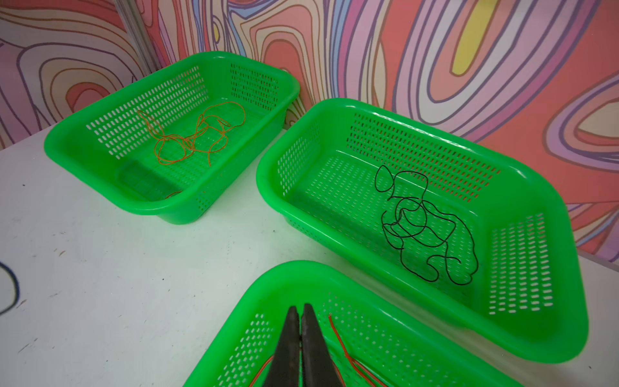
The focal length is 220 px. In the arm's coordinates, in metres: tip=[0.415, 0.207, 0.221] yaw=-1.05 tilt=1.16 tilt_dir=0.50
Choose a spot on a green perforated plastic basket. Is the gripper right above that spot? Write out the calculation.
Green perforated plastic basket: at (398, 348)
Going straight down, the gripper lands at: (286, 358)
Offset right in the image: about 0.106 m
Offset up in the image: about 0.002 m
Image right, in the arm's axes = (cos(yaw), sin(yaw)) = (cos(-1.05), sin(-1.05)) = (0.498, -0.867)
Image up, in the arm's axes = (-sin(yaw), cos(yaw)) = (0.867, 0.498)
Move = offset right * image right + offset up * image up = 0.106 * (0.498, -0.867) + 0.002 * (0.867, 0.498) = (0.055, -0.091) m
New position = tip + move = (0.415, 0.207) + (0.055, -0.091) = (0.470, 0.116) m
Distance to move = sqrt(0.055^2 + (-0.091)^2) = 0.106 m
Lined up (within 0.02 m)? 0.106 >= 0.02, so no
